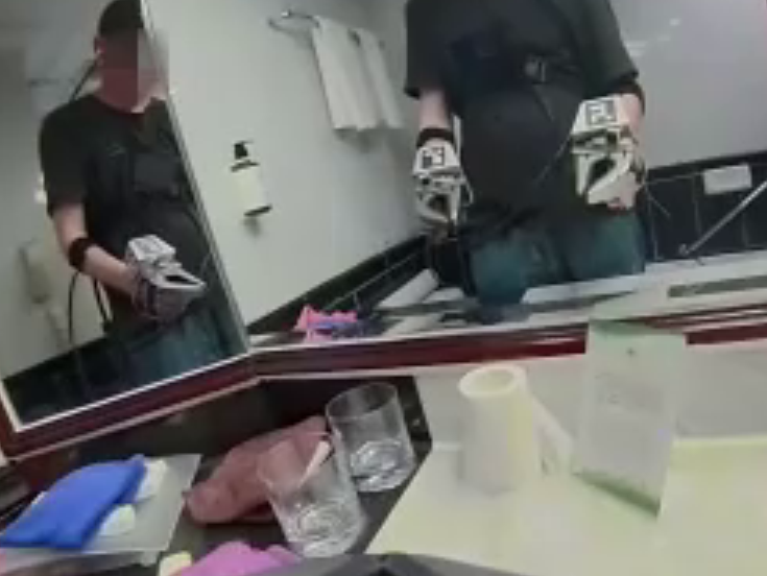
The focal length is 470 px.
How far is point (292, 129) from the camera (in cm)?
122.2
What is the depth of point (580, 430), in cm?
40.1
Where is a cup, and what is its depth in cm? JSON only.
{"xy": [295, 489], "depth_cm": 39.0}
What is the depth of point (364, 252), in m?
1.49
